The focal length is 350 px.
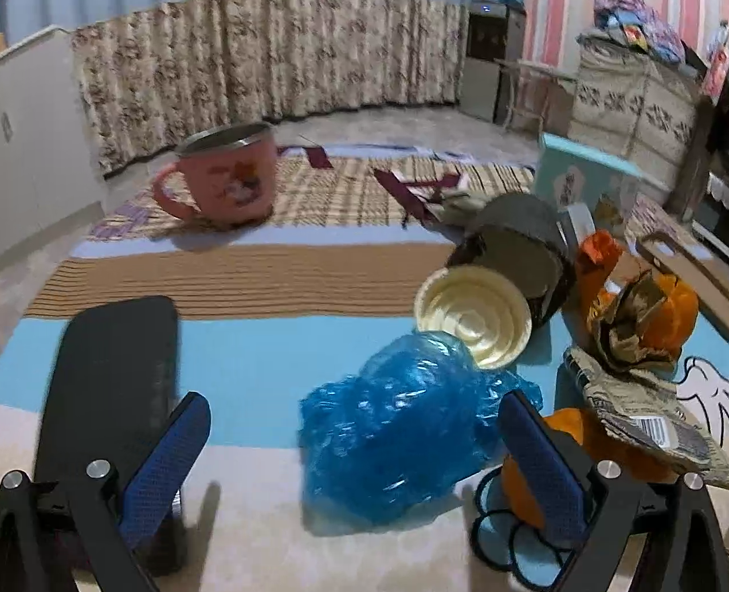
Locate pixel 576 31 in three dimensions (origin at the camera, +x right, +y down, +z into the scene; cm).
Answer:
(155.5, -190.5, 166.5)

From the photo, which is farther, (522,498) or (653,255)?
(653,255)

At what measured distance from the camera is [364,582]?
97 mm

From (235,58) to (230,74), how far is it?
103 mm

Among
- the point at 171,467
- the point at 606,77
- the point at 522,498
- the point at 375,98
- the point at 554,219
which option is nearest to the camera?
the point at 171,467

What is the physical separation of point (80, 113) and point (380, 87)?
80.14 inches

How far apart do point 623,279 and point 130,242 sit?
1.362 feet

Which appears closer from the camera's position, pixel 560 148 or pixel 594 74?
pixel 560 148

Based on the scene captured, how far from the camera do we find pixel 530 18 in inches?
74.42

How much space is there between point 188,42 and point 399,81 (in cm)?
157.8

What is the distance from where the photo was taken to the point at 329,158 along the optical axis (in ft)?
1.217

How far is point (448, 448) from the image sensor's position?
112 mm

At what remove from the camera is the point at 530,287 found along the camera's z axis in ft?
0.581

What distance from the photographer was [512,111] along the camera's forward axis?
2236 mm

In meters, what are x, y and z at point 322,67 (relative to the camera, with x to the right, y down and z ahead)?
(-0.270, -1.534, 2.019)

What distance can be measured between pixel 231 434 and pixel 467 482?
0.341ft

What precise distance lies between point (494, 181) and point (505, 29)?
2.594 m

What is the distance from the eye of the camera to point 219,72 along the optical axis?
5.385 feet

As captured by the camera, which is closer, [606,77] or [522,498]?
[522,498]

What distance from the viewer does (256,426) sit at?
0.477ft

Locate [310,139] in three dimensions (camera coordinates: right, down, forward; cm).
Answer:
(-30.5, -89.8, 188.2)

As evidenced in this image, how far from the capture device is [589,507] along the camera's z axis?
56mm

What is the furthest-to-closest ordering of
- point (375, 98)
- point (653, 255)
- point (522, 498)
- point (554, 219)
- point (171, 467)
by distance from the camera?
point (375, 98)
point (653, 255)
point (554, 219)
point (522, 498)
point (171, 467)
